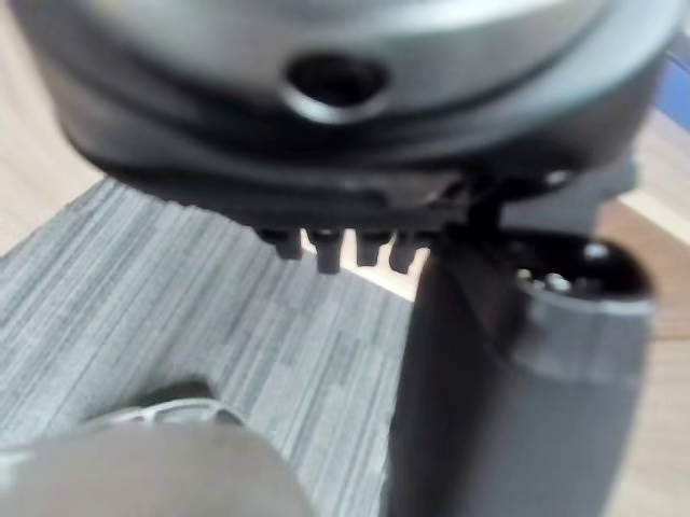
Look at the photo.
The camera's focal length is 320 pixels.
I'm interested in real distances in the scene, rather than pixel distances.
range the point at column 165, row 347 to the point at column 560, row 105: 23.8 inches.
Distance (the point at column 349, row 172, the point at column 292, row 336): 22.2 inches.
the point at column 336, row 386 distance to camera: 23.2 inches.
the point at column 292, row 336 depth: 23.1 inches.
camera range to the point at column 579, row 209: 1.9 inches.
lens-to-point at column 560, row 105 distance: 1.6 inches.
